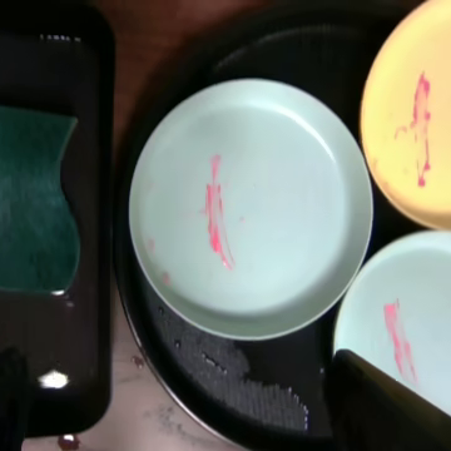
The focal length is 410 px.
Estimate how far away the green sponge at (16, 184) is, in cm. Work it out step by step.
Physical size ≈ 11.3 cm
Edge pixels: (14, 108), (19, 289)
Apparent size = sqrt((19 - 14)^2 + (289 - 108)^2) = 181 px
Depth = focal length * physical size / apparent size = 410 * 11.3 / 181 = 25.6 cm
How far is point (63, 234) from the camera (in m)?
0.261
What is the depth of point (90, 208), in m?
0.289
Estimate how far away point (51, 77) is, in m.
0.282
